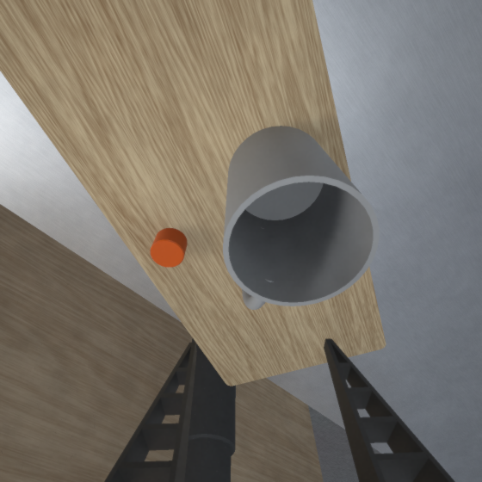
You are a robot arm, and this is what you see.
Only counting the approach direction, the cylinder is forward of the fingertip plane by 12.2 centimetres.
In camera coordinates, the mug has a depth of 25.5 centimetres.
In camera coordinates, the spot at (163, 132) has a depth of 22.8 centimetres.
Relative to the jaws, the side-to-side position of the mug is 3.9 centimetres to the right.
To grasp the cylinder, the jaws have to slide left.
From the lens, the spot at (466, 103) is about 22.0 centimetres away.
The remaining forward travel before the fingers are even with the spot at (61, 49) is 14.4 centimetres.
